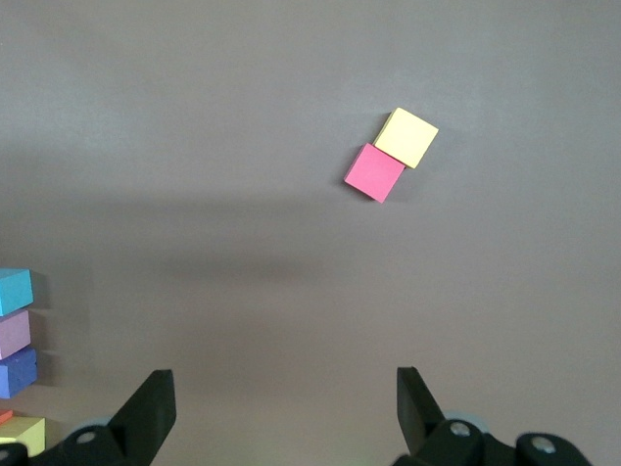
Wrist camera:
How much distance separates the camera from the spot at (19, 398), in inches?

About 26.9 in from the camera.

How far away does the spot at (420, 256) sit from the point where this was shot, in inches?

23.0 in.

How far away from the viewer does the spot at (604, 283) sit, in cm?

I'd estimate 56.9 cm.

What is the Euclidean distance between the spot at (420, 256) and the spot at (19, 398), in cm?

Just about 75.6 cm.

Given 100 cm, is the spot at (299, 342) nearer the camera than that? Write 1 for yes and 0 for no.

1

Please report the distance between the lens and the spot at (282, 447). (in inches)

The depth is 26.0 in.

